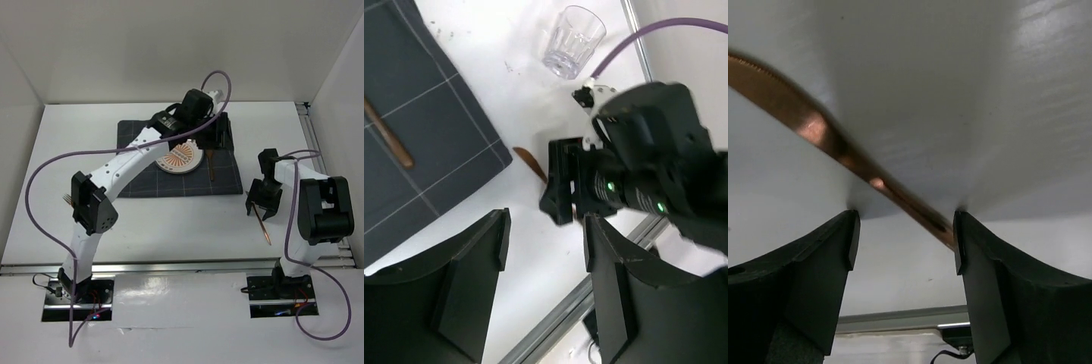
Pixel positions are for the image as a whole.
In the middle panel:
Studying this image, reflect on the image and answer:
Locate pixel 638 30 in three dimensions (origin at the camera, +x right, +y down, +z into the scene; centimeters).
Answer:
(15.5, -25.5, 49.3)

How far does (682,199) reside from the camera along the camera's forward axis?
0.220m

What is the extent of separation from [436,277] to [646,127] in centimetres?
19.3

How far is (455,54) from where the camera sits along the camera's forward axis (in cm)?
34.4

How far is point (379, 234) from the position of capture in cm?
31.5

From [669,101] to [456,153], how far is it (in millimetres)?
239

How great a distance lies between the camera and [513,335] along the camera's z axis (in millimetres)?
422

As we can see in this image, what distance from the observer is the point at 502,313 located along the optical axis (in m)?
0.409

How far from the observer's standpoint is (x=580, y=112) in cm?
44.5

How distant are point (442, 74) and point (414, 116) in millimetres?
54

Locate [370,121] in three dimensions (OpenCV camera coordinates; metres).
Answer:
(-0.176, -0.061, 0.304)

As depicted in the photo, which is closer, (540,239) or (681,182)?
(681,182)

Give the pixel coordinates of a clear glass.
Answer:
[573, 42]

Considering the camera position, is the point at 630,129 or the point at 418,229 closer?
the point at 630,129

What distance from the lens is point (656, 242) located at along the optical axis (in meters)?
0.564

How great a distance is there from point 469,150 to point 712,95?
42.7 centimetres

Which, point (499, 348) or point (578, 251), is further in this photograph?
point (578, 251)

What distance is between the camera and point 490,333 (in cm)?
40.2
